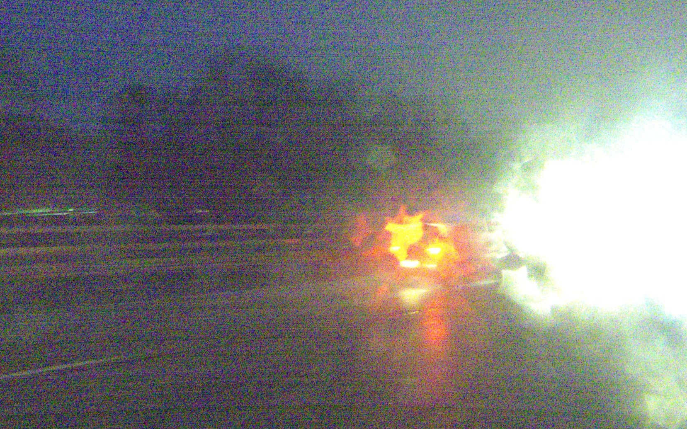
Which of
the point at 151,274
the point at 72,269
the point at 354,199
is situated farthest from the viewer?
the point at 354,199

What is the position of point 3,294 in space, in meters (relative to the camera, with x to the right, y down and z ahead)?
(-6.67, 1.50, 7.75)

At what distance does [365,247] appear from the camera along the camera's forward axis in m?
8.60

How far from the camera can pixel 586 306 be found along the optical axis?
22.2 ft

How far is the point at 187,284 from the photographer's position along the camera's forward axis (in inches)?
369

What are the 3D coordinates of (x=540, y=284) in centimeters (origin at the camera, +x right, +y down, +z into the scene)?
(424, 144, 898)

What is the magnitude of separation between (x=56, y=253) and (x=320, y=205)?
35136 mm

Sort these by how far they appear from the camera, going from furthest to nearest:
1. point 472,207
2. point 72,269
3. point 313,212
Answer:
point 472,207, point 313,212, point 72,269

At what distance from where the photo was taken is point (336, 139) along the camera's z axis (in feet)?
155

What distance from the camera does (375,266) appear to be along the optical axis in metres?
8.43

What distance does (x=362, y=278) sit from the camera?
9.11 meters

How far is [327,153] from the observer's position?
47388 millimetres

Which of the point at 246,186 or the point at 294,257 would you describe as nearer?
the point at 294,257

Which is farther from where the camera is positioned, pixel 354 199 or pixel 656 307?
pixel 354 199

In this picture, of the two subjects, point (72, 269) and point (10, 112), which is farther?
point (10, 112)

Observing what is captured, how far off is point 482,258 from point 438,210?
129ft

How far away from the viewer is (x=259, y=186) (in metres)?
41.8

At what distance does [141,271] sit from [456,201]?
45497 millimetres

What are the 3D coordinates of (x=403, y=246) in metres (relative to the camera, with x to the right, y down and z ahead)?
(1.23, 0.63, 8.47)

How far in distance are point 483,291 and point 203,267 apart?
650 centimetres

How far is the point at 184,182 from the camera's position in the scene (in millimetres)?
44786

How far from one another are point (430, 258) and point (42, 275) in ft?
26.0

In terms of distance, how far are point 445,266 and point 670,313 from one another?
3.83 metres
